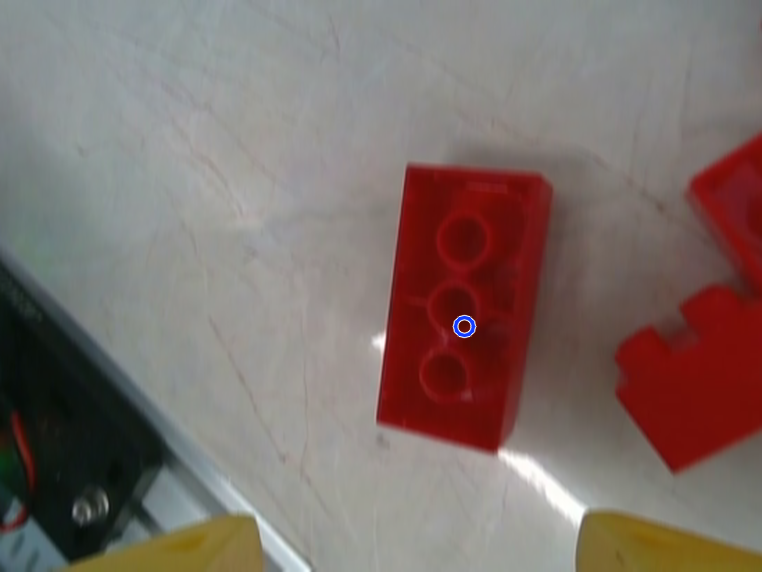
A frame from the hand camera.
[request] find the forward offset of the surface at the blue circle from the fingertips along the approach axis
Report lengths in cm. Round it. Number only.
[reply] 5
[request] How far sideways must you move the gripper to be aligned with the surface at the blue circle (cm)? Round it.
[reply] right 1
